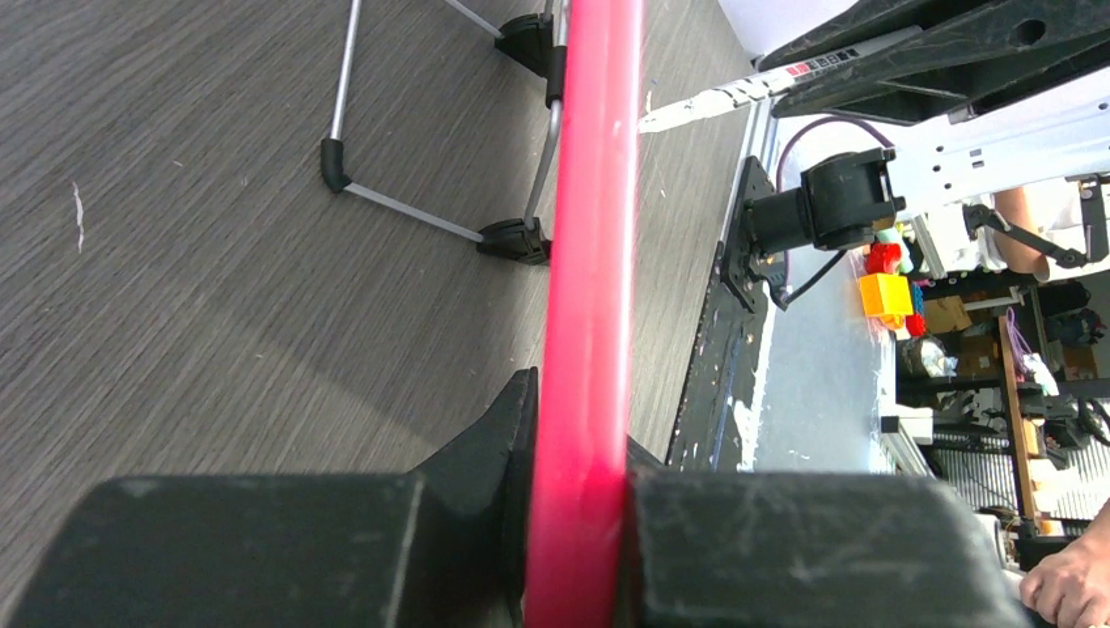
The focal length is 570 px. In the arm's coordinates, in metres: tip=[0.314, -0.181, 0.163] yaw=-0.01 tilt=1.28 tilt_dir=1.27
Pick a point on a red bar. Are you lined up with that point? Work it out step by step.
Red bar: pixel (588, 352)
Spot straight below the gripper: (313, 425)
Error right in the image ≈ -0.055 m, ignoring height (the point only appears right of the landing spot because of the viewpoint)
Error up in the image ≈ -0.011 m, ignoring height (the point only appears above the landing spot because of the viewpoint)
Image right, in the arm's axes = (cos(yaw), sin(yaw)) = (cos(-0.01), sin(-0.01)) = (1.000, -0.010)
Image up, in the arm's axes = (-sin(yaw), cos(yaw)) = (0.010, 1.000)
Move = error right × image right + error up × image up = -0.055 × (1.000, -0.010) + (-0.011) × (0.010, 1.000) = (-0.055, -0.010) m
New position = tip + move = (0.314, -0.181) + (-0.055, -0.010) = (0.259, -0.191) m
Distance to move = √((-0.055)² + (-0.010)²) = 0.056 m
Lined up (within 0.02 m)? 0.056 ≥ 0.02, so no
